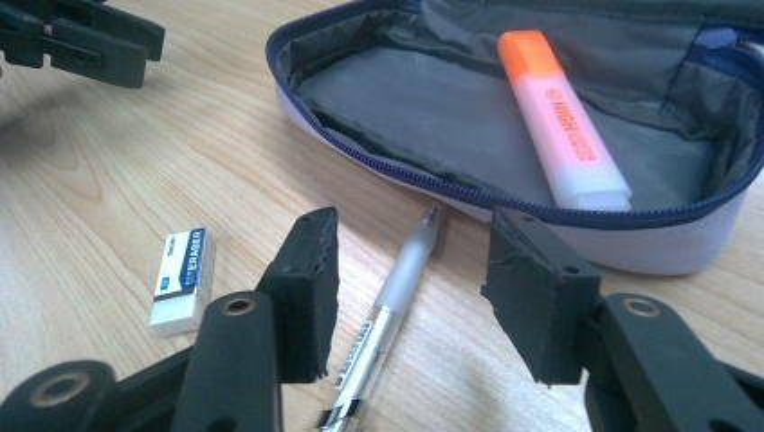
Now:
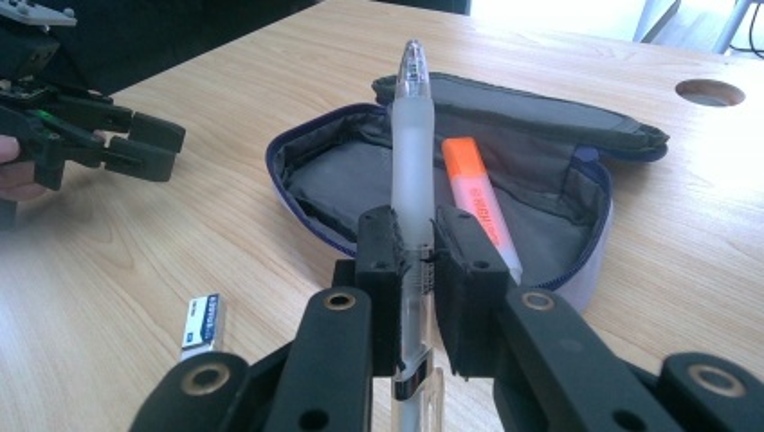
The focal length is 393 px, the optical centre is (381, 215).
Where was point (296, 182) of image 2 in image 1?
[307, 92]
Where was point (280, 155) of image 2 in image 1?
[284, 54]
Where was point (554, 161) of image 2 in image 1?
[660, 54]
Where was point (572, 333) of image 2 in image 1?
on the gripper
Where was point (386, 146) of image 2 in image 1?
[421, 51]
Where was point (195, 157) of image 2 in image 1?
[183, 72]
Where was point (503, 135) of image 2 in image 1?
[584, 26]
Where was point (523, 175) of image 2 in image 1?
[609, 79]
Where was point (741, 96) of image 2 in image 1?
out of view
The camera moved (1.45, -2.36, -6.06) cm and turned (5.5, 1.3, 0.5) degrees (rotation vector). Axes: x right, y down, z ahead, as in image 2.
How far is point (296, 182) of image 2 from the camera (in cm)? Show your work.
Match in image 1: (307, 92)
Lens distortion: small
Without the rotation = (307, 92) rotated by (-5.5, -1.3, -0.5) degrees = (299, 133)
Disparity in y = 133 - 182 = -49 px
Pixels from centre = 133 - 215 = -82 px
Depth = (focal length * move down - pixels from centre * move ahead) / disparity = (393 * (-2.36) - (-82) * (-6.06)) / (-49) = (-927.48 - 496.92) / (-49) = -1424.4 / (-49) = 29.1 cm
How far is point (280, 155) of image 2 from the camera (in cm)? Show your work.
Match in image 1: (284, 54)
Lens distortion: small
Without the rotation = (284, 54) rotated by (-5.5, -1.3, -0.5) degrees = (277, 97)
Disparity in y = 97 - 155 = -58 px
Pixels from centre = 97 - 215 = -118 px
Depth = (focal length * move down - pixels from centre * move ahead) / disparity = (393 * (-2.36) - (-118) * (-6.06)) / (-58) = (-927.48 - 715.08) / (-58) = -1642.56 / (-58) = 28.3 cm
